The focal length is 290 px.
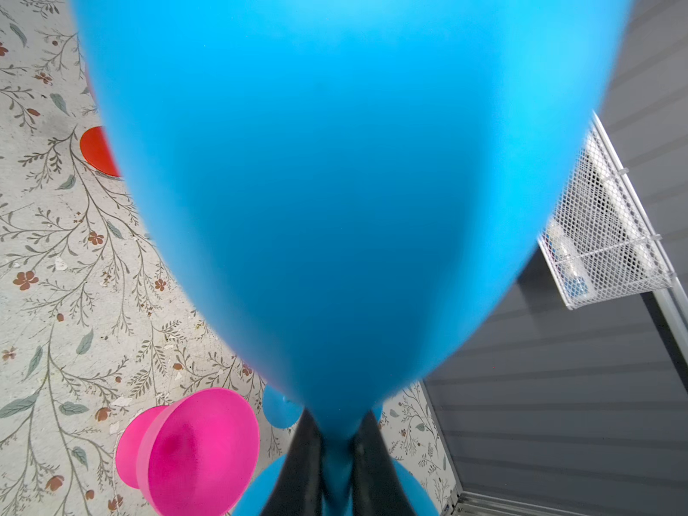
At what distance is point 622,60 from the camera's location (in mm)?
423

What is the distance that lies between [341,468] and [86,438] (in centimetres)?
36.1

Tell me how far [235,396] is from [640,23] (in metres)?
0.682

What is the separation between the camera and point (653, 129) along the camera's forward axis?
1.359ft

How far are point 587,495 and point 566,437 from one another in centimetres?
9.7

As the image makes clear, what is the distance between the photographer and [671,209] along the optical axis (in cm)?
41.5

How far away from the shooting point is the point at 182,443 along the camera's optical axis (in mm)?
298

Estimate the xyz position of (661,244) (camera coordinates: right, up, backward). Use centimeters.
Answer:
(46.1, 1.8, -42.2)

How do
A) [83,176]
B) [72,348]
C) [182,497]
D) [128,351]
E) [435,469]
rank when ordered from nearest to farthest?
[182,497]
[72,348]
[128,351]
[83,176]
[435,469]

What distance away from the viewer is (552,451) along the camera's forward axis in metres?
0.563

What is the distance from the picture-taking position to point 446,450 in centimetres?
67.1

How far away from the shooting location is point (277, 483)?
6.3 cm

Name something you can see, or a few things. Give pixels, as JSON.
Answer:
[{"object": "bowl", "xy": [334, 179]}]

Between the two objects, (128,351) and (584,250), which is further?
(584,250)

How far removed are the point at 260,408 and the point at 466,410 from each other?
0.484 meters

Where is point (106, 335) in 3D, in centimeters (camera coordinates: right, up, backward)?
(-27.3, -8.3, -33.1)

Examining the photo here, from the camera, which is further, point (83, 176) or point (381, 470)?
point (83, 176)

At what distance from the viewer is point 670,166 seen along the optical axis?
40.9 cm
